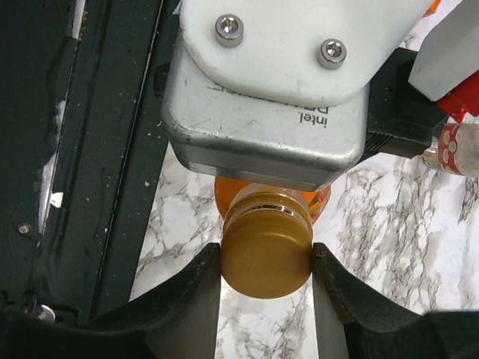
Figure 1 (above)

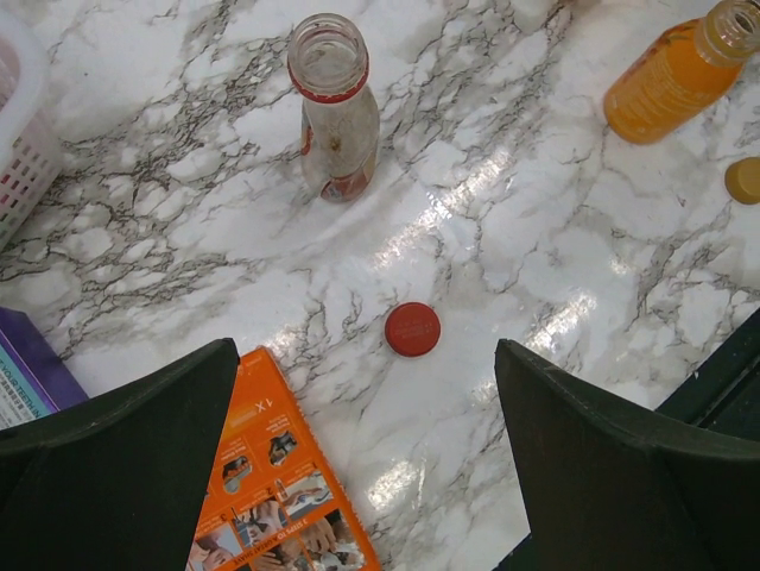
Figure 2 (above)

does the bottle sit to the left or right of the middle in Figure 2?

right

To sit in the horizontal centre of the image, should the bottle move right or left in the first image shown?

left

